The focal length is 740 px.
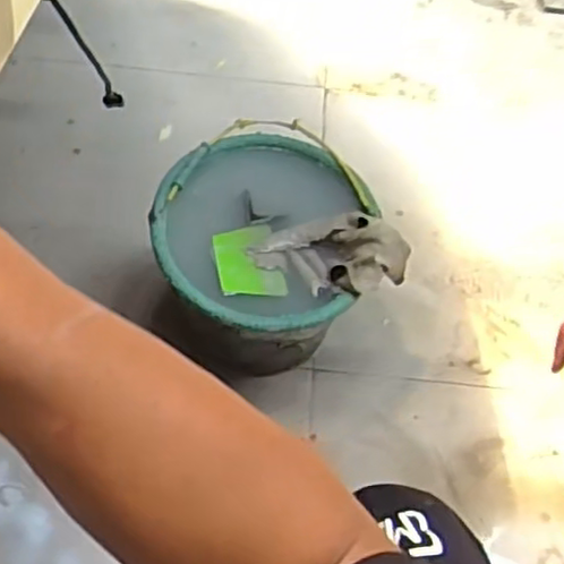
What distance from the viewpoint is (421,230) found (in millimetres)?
1272

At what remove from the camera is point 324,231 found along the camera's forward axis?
36.81 inches

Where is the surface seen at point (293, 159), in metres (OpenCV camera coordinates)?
(0.016, -0.168, 1.015)

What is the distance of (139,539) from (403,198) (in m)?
1.085

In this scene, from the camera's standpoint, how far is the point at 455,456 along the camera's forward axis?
3.276 ft

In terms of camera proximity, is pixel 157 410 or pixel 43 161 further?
pixel 43 161

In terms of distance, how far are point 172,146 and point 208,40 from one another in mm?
331

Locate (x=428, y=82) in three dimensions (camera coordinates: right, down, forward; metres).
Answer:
(0.295, -0.404, 1.504)

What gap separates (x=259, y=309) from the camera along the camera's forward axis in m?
0.885

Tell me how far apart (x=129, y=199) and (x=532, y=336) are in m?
0.719

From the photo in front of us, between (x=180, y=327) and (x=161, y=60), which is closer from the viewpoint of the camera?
(x=180, y=327)

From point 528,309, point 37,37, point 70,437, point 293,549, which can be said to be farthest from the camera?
point 37,37

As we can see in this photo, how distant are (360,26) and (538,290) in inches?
28.30

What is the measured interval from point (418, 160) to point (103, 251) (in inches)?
24.19

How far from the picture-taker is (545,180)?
1.319 metres

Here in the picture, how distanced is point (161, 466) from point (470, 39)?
1.545m

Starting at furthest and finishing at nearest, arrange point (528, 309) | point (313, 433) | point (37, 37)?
1. point (37, 37)
2. point (528, 309)
3. point (313, 433)

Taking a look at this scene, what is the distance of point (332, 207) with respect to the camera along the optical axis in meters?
0.982

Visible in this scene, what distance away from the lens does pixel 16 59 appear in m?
1.363

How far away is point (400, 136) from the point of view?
54.04 inches

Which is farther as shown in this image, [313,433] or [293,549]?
[313,433]

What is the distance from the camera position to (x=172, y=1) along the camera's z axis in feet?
5.142

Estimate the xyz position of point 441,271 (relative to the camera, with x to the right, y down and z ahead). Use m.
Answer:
(0.254, -0.018, 1.203)
